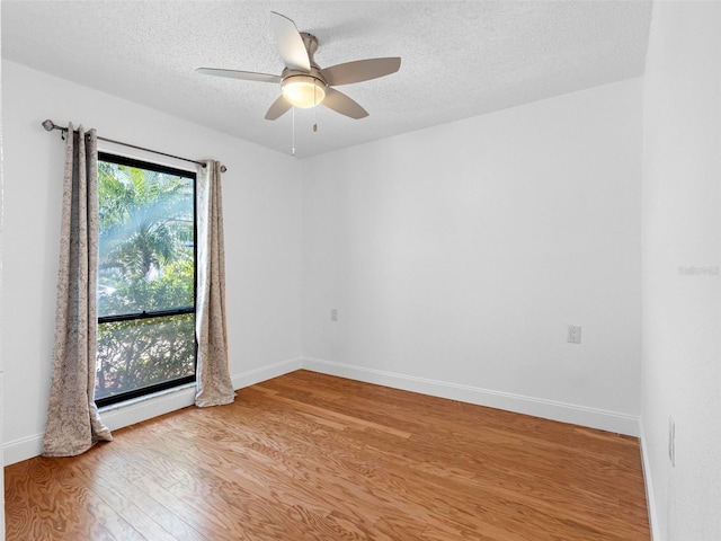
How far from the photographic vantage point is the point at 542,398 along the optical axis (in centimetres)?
319

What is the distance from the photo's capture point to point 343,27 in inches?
86.7

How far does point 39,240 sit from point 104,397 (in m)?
1.25

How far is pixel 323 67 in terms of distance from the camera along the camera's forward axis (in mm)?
2631

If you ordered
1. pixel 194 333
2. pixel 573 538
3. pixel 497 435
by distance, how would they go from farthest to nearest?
pixel 194 333
pixel 497 435
pixel 573 538

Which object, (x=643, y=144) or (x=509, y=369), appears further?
(x=509, y=369)

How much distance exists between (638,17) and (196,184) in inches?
133

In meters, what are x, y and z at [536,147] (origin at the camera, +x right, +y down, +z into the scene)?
(1.40, -0.98, 3.19)

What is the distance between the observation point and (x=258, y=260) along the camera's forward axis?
4.21 meters

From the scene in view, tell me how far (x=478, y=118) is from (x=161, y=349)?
338 centimetres

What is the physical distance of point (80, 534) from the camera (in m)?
1.92

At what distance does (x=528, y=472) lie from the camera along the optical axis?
241 cm

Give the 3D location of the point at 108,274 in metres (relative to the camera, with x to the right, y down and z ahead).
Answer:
(-1.93, 0.03, 3.10)

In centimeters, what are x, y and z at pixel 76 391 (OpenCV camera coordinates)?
(-194, 82, 274)

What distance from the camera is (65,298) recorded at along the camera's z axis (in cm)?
271

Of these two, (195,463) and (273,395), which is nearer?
(195,463)

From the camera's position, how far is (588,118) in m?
2.97

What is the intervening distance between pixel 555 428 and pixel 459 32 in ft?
9.04

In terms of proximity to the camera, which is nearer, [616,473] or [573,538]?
[573,538]

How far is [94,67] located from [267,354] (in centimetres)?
288

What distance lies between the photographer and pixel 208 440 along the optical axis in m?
2.86

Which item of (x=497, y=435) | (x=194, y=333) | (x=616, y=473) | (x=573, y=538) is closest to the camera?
(x=573, y=538)

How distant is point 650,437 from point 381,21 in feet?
8.57
